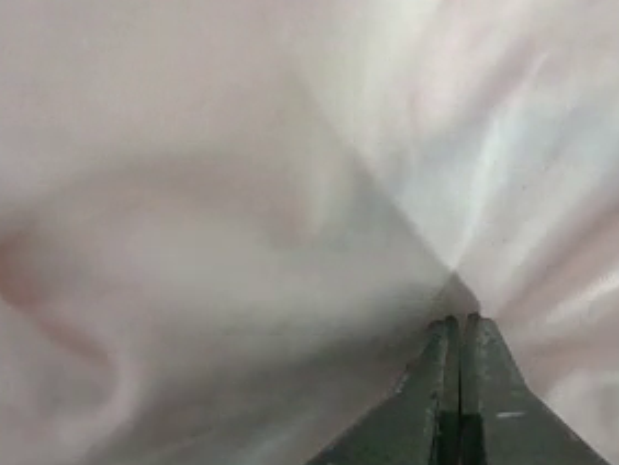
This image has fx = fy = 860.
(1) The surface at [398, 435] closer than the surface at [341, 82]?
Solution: yes
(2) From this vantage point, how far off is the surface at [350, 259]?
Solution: It's roughly 5.2 inches from the lens.
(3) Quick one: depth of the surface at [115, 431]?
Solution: 4.9 inches or so.
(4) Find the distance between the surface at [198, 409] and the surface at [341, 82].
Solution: Approximately 2.0 inches.
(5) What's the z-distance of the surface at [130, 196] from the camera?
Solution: That's 4.7 inches.
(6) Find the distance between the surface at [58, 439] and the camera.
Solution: It's roughly 4.8 inches from the lens.
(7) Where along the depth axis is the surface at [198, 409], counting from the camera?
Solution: Its depth is about 5.1 inches.
